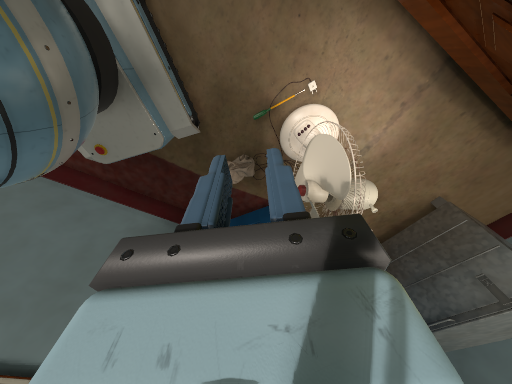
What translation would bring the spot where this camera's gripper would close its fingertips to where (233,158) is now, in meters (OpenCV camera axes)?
(-0.115, -0.159, 0.818)

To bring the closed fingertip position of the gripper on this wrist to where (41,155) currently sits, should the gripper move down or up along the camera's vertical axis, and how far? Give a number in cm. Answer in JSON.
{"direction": "up", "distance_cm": 5.1}

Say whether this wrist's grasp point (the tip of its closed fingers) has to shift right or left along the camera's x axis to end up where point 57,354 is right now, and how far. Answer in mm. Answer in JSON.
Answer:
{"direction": "left", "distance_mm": 42}

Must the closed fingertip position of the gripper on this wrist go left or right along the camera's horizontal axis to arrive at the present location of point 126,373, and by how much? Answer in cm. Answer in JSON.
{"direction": "left", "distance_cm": 2.2}

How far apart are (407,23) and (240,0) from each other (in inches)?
23.45

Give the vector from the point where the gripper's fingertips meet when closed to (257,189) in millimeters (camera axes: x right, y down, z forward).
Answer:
(15, 6, 941)

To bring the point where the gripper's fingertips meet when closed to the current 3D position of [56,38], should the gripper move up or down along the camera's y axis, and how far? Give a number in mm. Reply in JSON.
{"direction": "up", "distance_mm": 248}

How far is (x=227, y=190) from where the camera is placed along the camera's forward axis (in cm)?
13.4

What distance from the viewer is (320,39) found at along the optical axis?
671mm

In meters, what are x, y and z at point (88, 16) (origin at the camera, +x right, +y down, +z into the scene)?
(-0.433, -0.454, 0.466)

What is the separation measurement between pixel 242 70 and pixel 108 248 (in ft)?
3.254

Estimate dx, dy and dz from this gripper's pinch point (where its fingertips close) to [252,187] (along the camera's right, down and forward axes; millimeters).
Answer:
(-15, -6, 932)

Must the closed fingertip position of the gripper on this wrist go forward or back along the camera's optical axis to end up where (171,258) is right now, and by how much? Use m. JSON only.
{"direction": "back", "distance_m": 0.090}

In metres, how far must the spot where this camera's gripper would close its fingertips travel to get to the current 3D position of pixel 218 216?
0.062

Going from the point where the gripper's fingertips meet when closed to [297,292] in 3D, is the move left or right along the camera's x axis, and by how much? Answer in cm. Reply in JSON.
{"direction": "right", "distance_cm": 1.7}

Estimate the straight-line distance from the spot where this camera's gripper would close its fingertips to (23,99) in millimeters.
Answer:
409

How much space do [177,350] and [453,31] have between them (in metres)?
0.918

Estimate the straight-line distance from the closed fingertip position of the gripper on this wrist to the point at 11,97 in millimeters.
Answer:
406

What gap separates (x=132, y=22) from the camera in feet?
1.791

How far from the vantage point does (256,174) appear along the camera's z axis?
3.375 feet
